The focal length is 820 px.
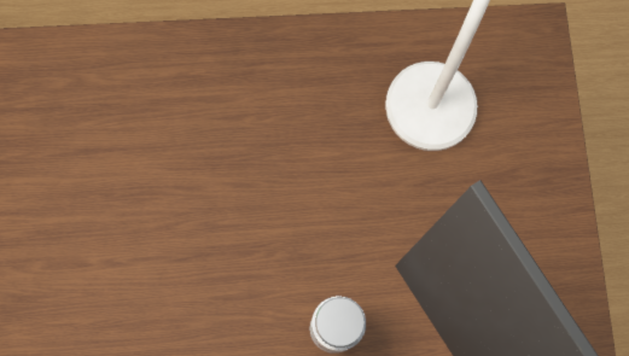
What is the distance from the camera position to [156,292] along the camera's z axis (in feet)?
3.318

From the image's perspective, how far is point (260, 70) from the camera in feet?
3.559

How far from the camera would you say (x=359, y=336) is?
2.916 feet

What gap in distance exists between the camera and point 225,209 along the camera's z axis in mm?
1039

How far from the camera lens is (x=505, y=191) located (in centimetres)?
105.7

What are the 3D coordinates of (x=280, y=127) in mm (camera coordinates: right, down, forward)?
(-43, -65, 1067)

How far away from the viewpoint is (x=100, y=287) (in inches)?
39.79

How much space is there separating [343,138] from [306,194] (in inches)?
3.53

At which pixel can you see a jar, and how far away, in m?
[337, 325], 0.891 m

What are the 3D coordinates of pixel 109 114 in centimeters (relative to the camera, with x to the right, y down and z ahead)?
(-25.9, -8.0, 106.4)

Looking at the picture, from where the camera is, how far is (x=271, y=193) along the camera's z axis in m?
1.046

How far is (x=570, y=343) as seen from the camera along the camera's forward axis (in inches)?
20.06

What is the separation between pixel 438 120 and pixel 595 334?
13.34 inches

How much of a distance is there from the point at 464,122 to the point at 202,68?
13.63 inches
